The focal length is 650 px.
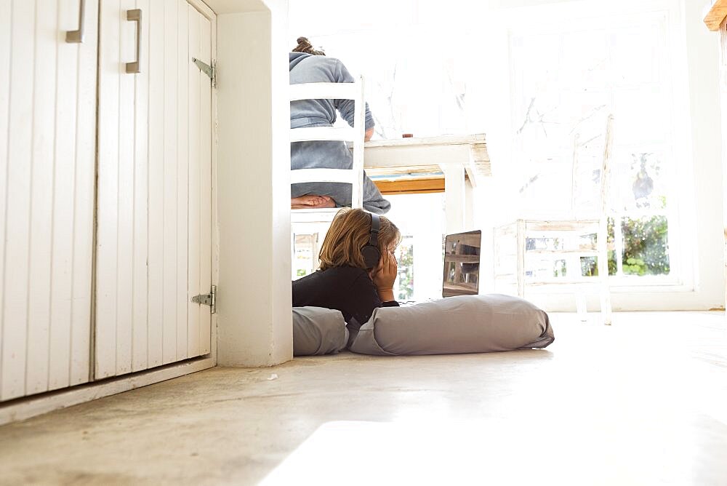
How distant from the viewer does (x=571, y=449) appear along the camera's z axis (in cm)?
86

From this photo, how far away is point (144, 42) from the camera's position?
1.44 metres

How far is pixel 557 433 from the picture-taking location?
0.94m

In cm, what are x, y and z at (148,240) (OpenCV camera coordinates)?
(-48, -1, 143)

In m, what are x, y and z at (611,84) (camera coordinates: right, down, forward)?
(1.82, -1.17, 4.74)

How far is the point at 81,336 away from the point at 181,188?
498 millimetres

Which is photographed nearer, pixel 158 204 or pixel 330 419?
pixel 330 419

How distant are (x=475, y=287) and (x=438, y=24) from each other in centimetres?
307

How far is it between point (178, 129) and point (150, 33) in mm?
231

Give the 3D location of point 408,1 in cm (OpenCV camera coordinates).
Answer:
(36, -191, 512)

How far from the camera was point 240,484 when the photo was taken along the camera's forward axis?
716 millimetres

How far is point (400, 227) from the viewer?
501 centimetres

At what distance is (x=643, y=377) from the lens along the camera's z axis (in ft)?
4.89

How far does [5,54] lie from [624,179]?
443 centimetres

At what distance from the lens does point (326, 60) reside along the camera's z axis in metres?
2.91

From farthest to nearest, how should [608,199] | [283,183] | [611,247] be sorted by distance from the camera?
[611,247] → [608,199] → [283,183]

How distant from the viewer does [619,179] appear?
15.4ft

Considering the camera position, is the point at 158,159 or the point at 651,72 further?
the point at 651,72

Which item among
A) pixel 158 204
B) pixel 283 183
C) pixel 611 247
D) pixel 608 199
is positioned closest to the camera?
pixel 158 204

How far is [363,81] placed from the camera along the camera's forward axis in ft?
8.87

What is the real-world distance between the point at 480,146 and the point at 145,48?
1.66m

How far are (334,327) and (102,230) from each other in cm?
91

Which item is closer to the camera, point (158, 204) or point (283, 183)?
point (158, 204)
